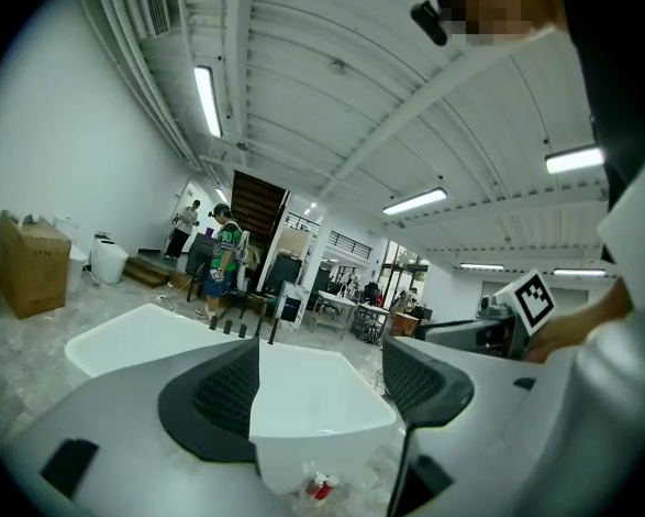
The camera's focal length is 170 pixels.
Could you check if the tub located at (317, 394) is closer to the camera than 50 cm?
No.
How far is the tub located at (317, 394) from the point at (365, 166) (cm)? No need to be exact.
277
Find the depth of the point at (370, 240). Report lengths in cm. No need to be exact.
577
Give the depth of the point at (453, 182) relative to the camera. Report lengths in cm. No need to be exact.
185
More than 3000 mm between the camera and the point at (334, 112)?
No.
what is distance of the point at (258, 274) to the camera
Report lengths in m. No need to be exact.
3.57
